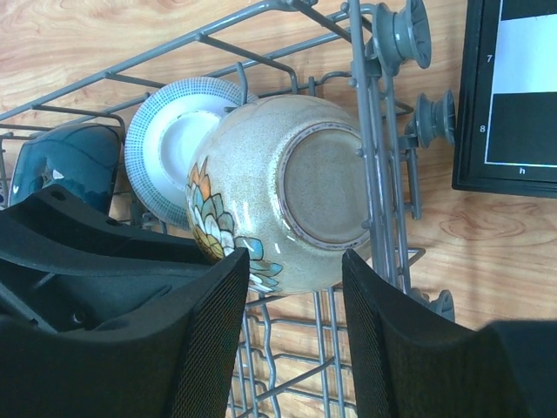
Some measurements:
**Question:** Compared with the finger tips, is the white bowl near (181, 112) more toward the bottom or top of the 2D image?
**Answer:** top

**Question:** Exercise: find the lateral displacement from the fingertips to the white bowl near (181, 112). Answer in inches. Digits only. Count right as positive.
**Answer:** -2.8

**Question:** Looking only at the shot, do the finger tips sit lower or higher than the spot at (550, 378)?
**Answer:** higher

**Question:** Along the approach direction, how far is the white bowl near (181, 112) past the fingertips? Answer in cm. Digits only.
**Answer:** 10.3

